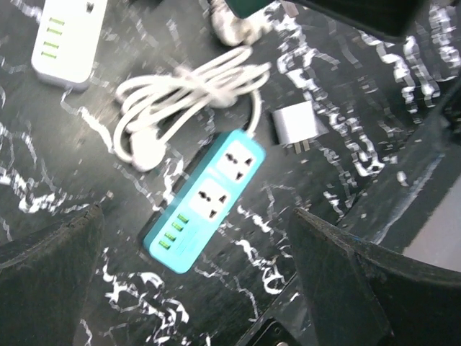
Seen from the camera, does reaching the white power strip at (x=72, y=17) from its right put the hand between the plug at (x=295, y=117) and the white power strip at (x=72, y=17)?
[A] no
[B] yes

[B]

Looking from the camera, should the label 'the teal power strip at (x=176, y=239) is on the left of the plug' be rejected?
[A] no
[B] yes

[A]

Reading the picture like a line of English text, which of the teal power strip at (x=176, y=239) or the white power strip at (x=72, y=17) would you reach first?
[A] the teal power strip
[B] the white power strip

[B]

